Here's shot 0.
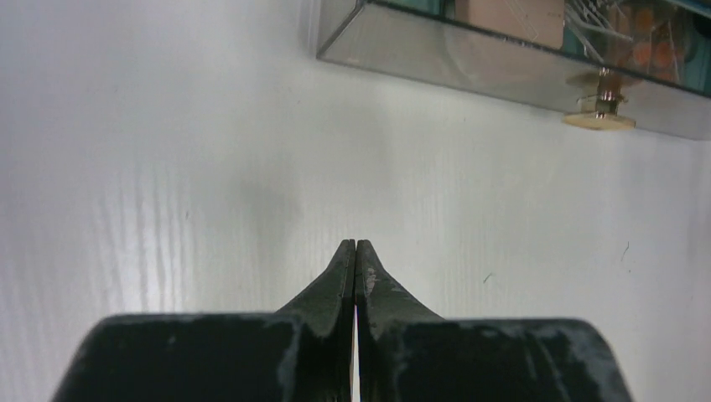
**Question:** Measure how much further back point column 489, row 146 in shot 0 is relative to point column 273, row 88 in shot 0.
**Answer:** 1.9 in

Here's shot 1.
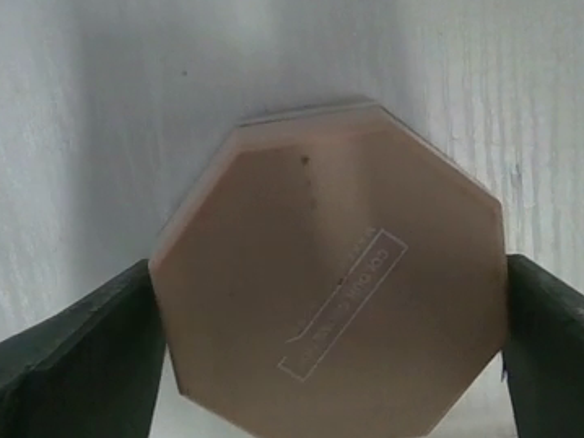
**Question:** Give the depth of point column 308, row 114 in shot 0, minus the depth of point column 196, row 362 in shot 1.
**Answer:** 2.8 in

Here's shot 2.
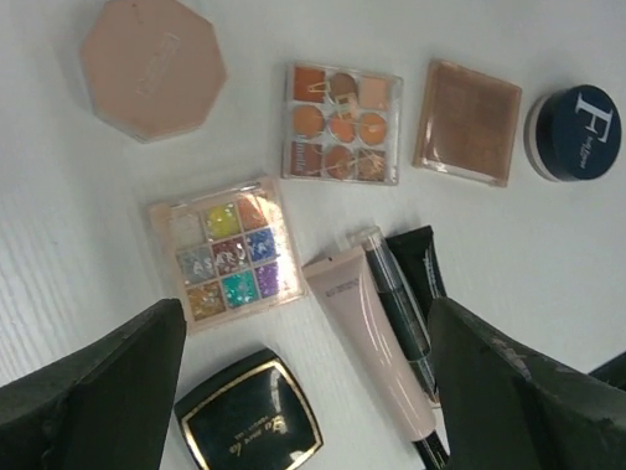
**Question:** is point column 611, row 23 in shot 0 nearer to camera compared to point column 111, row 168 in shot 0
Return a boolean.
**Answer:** false

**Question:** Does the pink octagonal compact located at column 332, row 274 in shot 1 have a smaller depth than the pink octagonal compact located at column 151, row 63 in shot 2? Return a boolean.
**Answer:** true

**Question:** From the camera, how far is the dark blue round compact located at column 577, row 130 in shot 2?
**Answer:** 13.8 in

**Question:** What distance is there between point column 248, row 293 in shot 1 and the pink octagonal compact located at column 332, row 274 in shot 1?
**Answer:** 0.6 in

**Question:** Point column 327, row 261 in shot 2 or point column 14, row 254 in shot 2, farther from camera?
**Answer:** point column 327, row 261 in shot 2

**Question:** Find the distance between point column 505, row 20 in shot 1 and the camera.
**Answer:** 5.5 in

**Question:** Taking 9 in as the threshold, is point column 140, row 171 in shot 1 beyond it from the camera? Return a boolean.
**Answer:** false

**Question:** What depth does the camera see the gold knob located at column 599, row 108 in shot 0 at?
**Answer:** 7.9 in

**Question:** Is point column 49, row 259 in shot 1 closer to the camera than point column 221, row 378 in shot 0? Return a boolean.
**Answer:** false

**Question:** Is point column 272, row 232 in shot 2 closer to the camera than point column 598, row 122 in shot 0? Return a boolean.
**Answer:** false

